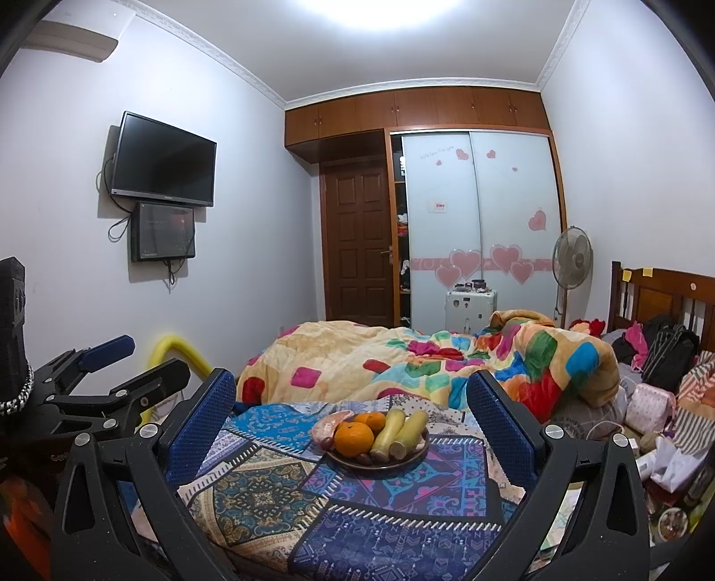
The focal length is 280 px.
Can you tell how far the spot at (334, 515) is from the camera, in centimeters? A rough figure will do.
That's 29 cm.
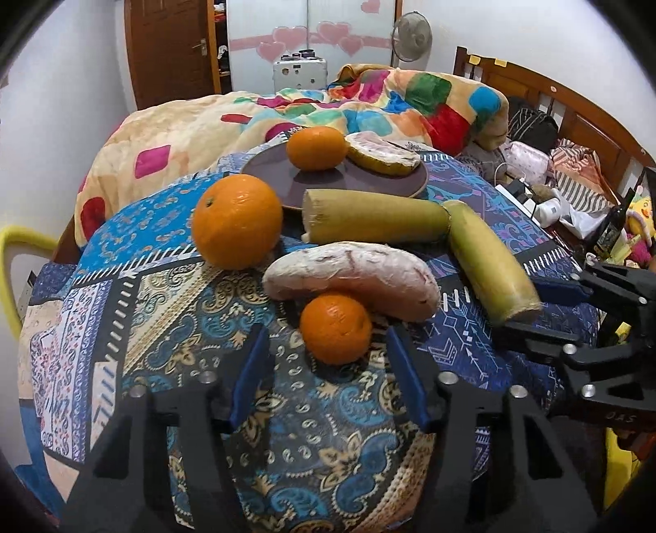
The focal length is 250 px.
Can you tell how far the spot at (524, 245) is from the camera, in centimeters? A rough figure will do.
That's 19 cm.
